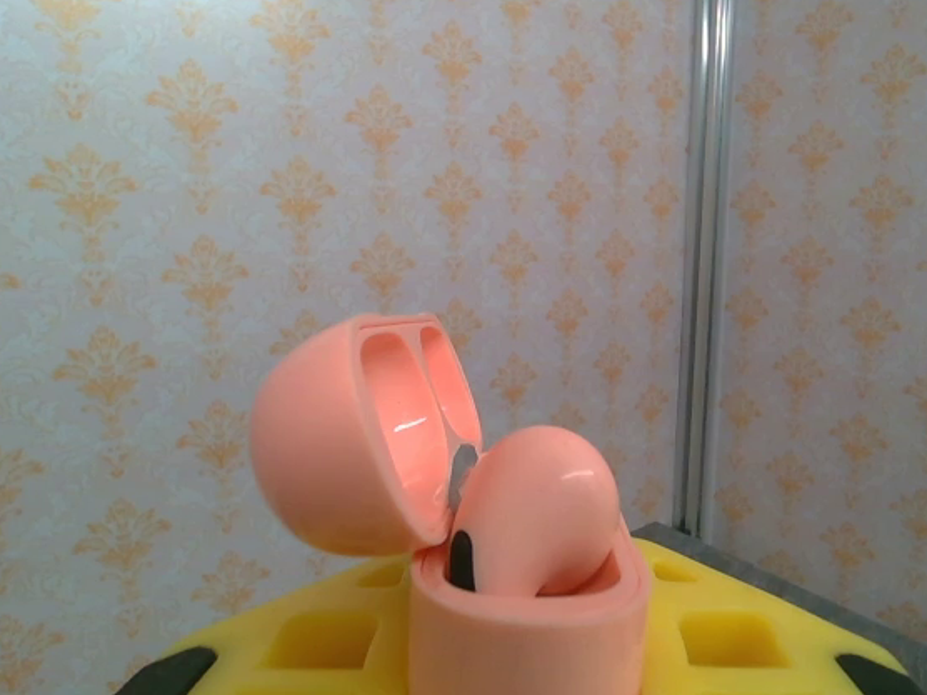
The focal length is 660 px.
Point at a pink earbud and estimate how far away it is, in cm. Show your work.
Position in the image: (539, 517)
Endpoints: (457, 511), (619, 511)
Apparent size = 619 − 457 = 162 px
Physical size ≈ 1.7 cm
Depth = focal length × physical size / apparent size = 660 × 1.7 / 162 = 6.9 cm
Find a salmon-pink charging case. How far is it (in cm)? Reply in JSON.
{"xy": [364, 417], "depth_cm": 5.6}
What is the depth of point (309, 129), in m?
0.512
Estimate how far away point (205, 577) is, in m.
0.510
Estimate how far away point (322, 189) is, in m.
0.525
